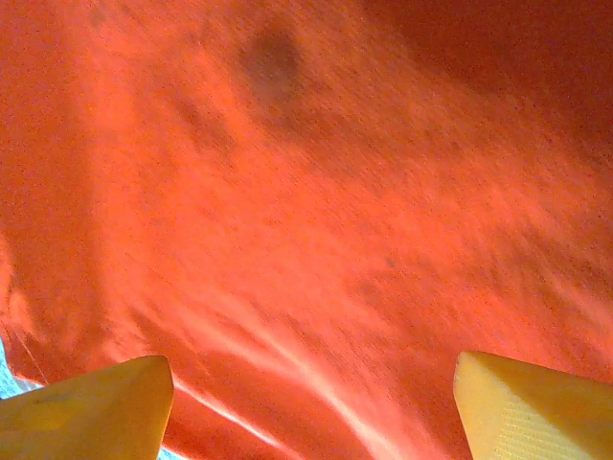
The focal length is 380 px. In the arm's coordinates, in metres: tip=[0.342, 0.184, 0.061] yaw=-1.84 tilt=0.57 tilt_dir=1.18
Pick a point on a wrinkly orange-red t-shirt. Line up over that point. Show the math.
Wrinkly orange-red t-shirt: pixel (305, 200)
Where the gripper would land: (384, 288)
Gap right in the image: about -0.032 m
Gap up in the image: about 0.027 m
Image right, in the arm's axes = (cos(yaw), sin(yaw)) = (cos(-1.84), sin(-1.84)) = (-0.266, -0.964)
Image up, in the arm's axes = (-sin(yaw), cos(yaw)) = (0.964, -0.266)
Move = gap right * image right + gap up * image up = -0.032 * (-0.266, -0.964) + 0.027 * (0.964, -0.266) = (0.035, 0.024) m
Target = tip + move = (0.342, 0.184) + (0.035, 0.024) = (0.377, 0.208) m
Distance to move = sqrt(0.035^2 + 0.024^2) = 0.042 m
Lined up already (within 0.02 m)? 0.042 >= 0.02, so no
